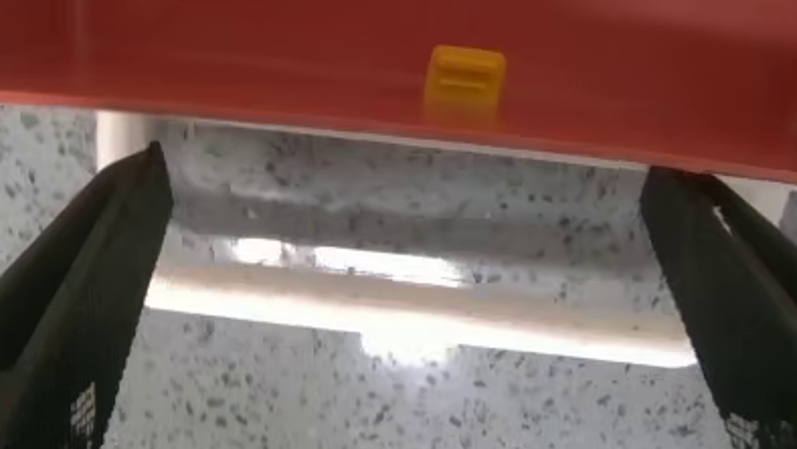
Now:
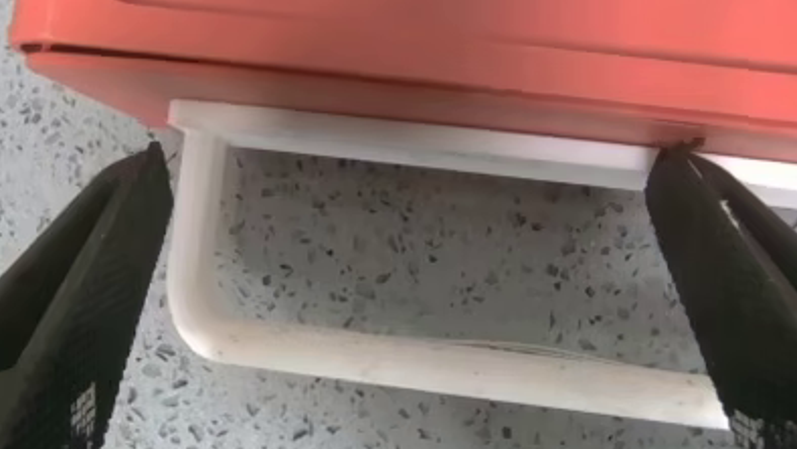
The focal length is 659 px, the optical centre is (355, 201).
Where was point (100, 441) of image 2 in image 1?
on the gripper
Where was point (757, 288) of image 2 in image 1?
on the gripper
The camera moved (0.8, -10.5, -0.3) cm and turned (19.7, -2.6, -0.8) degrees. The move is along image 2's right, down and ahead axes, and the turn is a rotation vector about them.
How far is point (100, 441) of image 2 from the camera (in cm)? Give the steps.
Same point in image 1: it moves with the camera, so can't triangulate
Depth by eye ≈ 9.1 cm
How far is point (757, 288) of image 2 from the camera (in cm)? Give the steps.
Same point in image 1: it moves with the camera, so can't triangulate
Depth by eye ≈ 8.9 cm
